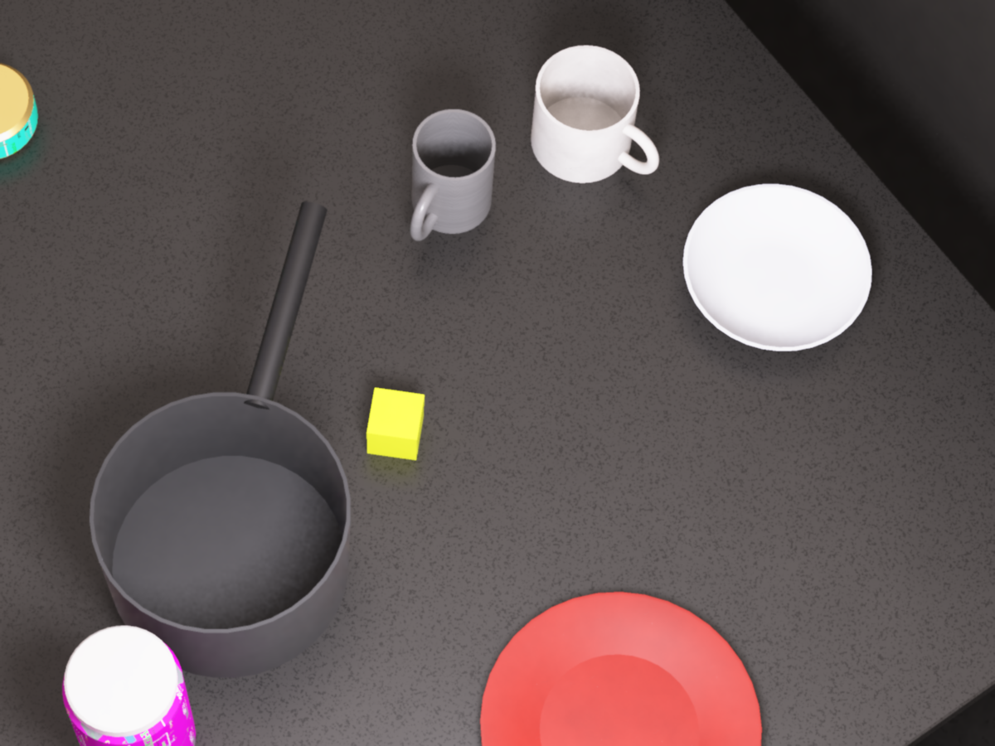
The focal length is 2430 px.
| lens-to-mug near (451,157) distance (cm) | 212 |
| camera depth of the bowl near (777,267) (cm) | 210 |
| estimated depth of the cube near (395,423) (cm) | 199 |
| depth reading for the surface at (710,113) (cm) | 217 |
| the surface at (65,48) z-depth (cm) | 218 |
